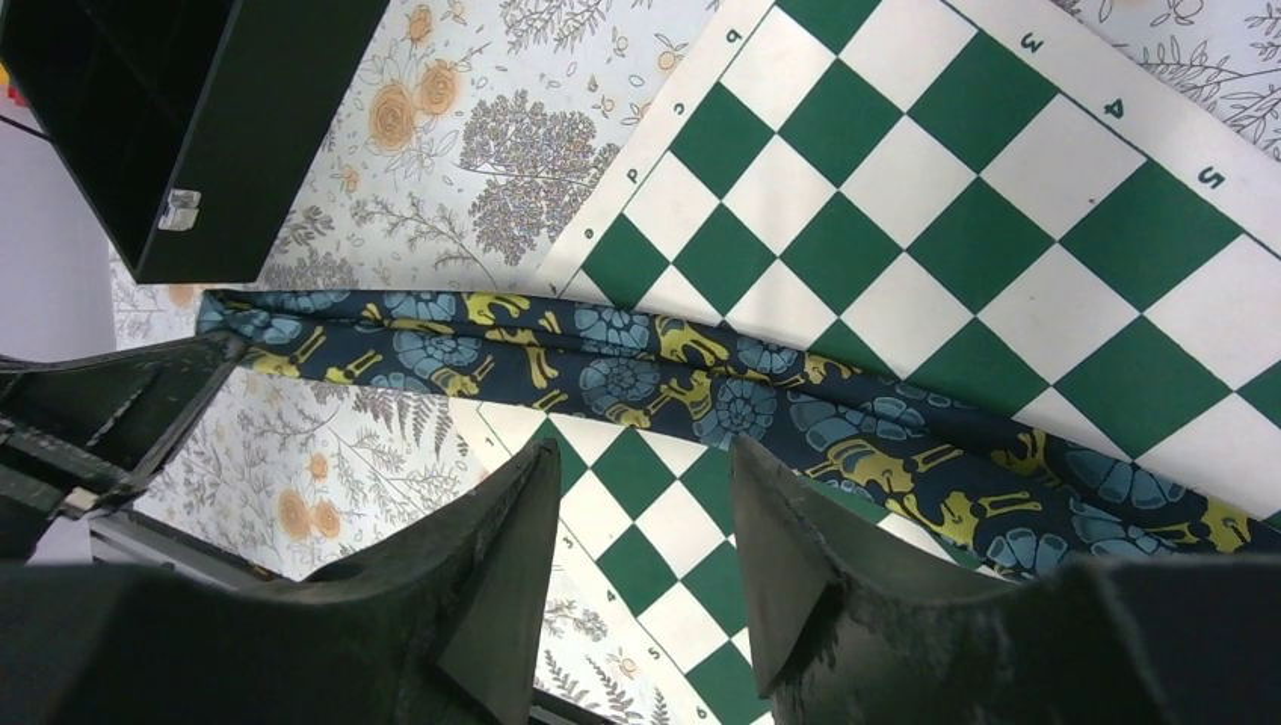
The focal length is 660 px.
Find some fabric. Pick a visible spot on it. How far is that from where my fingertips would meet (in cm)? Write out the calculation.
Where the fingertips would meet: at (643, 450), depth ≈ 14.9 cm
Fabric: at (985, 479), depth ≈ 24.0 cm
Ahead = object depth - fingertip depth = 24.0 - 14.9 = 9.1 cm
Right of the fingertips ≈ 12.6 cm
Down from the fingertips ≈ 2.2 cm
Total distance = √(ahead² + right² + down²) = √(9.1² + 12.6² + 2.2²) = 15.7 cm
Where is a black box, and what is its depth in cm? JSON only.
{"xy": [210, 159], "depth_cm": 37.8}
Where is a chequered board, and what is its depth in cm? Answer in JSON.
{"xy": [914, 188], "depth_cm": 25.5}
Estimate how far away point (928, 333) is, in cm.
25.9
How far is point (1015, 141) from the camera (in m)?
0.237
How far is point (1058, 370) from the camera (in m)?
0.239
